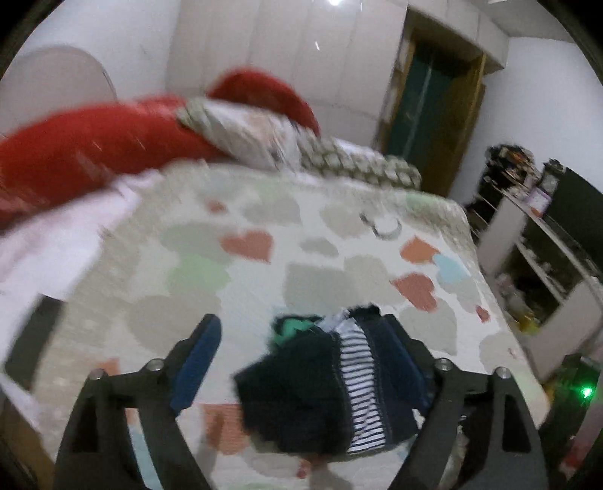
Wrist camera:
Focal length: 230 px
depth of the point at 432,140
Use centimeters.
257.9 cm.
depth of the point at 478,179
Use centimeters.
188.2 cm.
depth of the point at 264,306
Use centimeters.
29.1 cm.
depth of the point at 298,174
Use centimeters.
69.6 cm.
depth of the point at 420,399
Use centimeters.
6.2 cm.
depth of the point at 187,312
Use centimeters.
25.8 cm.
